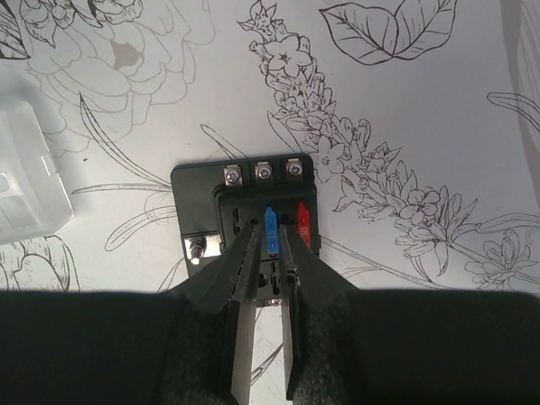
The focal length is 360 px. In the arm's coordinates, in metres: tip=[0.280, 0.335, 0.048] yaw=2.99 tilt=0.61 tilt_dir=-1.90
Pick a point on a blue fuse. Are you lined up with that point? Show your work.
Blue fuse: pixel (270, 219)
Where the gripper would land if it went straight down: (257, 215)
Offset right in the image ≈ 0.006 m
Offset up in the image ≈ 0.000 m
Image right, in the arm's axes = (cos(yaw), sin(yaw)) = (cos(2.99), sin(2.99)) = (-0.989, 0.151)
Image up, in the arm's axes = (-sin(yaw), cos(yaw)) = (-0.151, -0.989)
Move = offset right * image right + offset up * image up = 0.006 * (-0.989, 0.151) + 0.000 * (-0.151, -0.989) = (-0.006, 0.001) m
Goal = tip + move = (0.280, 0.335) + (-0.006, 0.001) = (0.274, 0.336) m
Length of the move = sqrt((-0.006)^2 + 0.001^2) = 0.006 m
Lined up (within 0.02 m)? 0.006 < 0.02, so yes
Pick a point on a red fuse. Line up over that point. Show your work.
Red fuse: pixel (302, 215)
Where the gripper would land if it went straight down: (257, 215)
Offset right in the image ≈ 0.021 m
Offset up in the image ≈ -0.001 m
Image right, in the arm's axes = (cos(yaw), sin(yaw)) = (cos(2.99), sin(2.99)) = (-0.989, 0.151)
Image up, in the arm's axes = (-sin(yaw), cos(yaw)) = (-0.151, -0.989)
Move = offset right * image right + offset up * image up = 0.021 * (-0.989, 0.151) + (-0.001) * (-0.151, -0.989) = (-0.021, 0.004) m
Goal = tip + move = (0.280, 0.335) + (-0.021, 0.004) = (0.259, 0.339) m
Length of the move = sqrt((-0.021)^2 + 0.004^2) = 0.021 m
Lined up already (within 0.02 m)? 0.021 >= 0.02, so no
